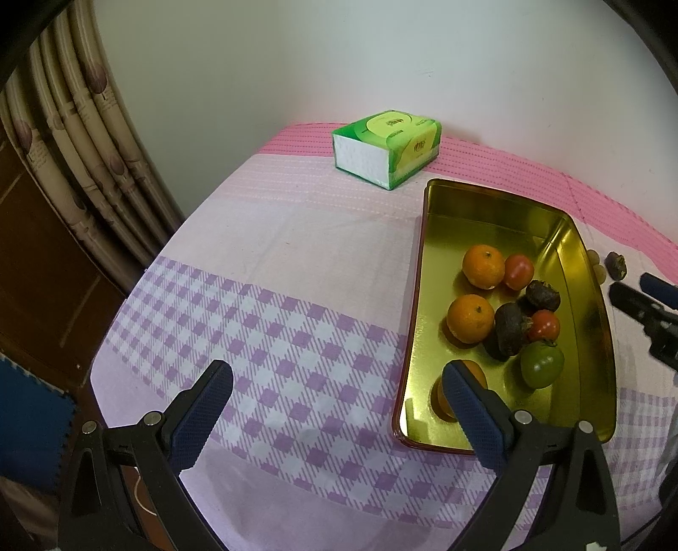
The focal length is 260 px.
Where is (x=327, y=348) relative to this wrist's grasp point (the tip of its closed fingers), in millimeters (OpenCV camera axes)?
(-7, 12, 66)

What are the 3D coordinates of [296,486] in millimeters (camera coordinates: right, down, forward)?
(-28, 136, 139)

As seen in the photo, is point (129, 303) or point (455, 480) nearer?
point (455, 480)

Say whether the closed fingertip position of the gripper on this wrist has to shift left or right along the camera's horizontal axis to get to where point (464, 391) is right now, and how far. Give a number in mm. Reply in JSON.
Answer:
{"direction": "right", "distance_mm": 48}

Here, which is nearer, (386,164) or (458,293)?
(458,293)

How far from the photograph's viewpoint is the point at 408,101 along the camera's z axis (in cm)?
36.3

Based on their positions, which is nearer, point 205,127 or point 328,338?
point 328,338

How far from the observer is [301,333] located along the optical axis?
205mm

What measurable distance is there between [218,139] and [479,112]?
0.629 meters

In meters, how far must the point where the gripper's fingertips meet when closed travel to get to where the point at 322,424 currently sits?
0.071

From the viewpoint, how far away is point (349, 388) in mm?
178

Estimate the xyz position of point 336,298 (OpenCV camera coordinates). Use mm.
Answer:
(-1, 9, 221)

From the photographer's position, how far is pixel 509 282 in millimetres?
195

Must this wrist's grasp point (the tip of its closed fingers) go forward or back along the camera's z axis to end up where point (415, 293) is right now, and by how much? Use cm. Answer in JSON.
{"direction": "forward", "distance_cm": 3.1}

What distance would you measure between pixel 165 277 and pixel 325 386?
229mm

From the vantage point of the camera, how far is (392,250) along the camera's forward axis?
0.246 metres

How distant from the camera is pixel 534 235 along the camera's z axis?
0.235m

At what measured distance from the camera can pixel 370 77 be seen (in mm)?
349

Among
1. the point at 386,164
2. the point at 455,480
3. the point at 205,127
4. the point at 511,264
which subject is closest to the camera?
the point at 455,480

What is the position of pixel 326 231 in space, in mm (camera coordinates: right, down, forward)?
(-11, -59, 270)

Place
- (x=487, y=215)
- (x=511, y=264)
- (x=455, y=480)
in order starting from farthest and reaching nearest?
(x=487, y=215) → (x=511, y=264) → (x=455, y=480)

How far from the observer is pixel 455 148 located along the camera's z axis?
1.188 feet

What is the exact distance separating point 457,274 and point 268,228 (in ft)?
0.675

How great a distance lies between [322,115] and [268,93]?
13.3 cm

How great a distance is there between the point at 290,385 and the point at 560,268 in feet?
0.976

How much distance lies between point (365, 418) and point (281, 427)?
60 mm

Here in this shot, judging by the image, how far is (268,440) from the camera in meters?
0.159
